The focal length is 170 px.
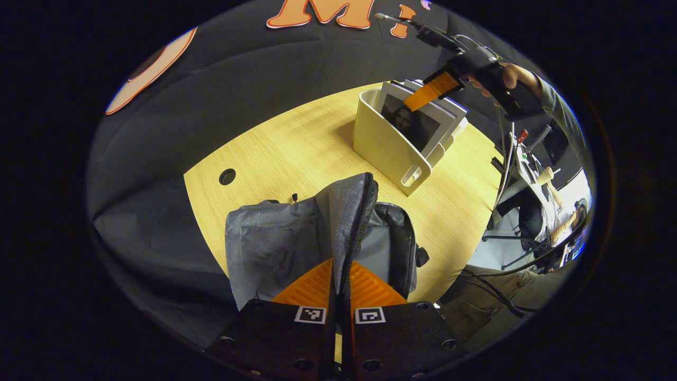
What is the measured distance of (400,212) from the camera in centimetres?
34.4

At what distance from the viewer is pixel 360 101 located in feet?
1.047

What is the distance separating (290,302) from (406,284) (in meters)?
0.282

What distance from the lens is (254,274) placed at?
0.272 metres

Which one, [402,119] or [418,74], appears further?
[418,74]

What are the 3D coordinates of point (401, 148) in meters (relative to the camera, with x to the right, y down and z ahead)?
(0.134, -0.109, 0.328)

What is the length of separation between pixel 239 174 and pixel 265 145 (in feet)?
0.420

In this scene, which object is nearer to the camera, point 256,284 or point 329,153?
point 256,284

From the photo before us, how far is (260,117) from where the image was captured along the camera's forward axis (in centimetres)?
46.9

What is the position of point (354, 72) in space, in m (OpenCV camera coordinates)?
(0.073, -0.587, 0.546)

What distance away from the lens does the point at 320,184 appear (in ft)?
1.353

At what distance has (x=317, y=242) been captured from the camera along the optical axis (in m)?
0.316

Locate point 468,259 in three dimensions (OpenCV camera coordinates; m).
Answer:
(0.385, 0.218, 0.350)

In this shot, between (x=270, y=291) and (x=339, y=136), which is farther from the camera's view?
(x=339, y=136)

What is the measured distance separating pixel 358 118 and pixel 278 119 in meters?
0.307

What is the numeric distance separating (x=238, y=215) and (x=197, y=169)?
0.284m

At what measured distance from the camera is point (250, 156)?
43.4 cm

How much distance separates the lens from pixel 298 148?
457 mm

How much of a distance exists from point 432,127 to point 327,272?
1.091 ft

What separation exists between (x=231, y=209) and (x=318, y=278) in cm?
35.8

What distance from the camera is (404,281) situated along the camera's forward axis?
27.3 cm
